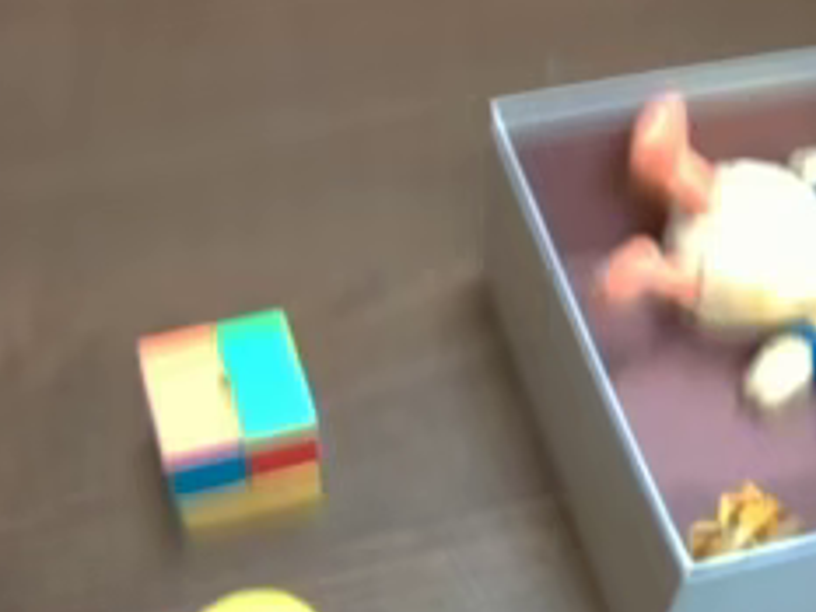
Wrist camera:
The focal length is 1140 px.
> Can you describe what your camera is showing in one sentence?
A multicoloured cube sits on a brown surface beside a grey box holding a pale stuffed toy with pinkish limbs and a small crumpled golden item, with part of a yellow object at the bottom edge.
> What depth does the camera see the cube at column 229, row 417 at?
about 36.8cm
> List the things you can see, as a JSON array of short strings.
["multicoloured cube", "grey open box", "pale toy with pinkish limbs", "crumpled golden item", "yellow rounded object", "brown surface"]
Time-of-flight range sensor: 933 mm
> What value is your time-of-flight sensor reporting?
933 mm
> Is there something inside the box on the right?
Yes, there are things inside the box.
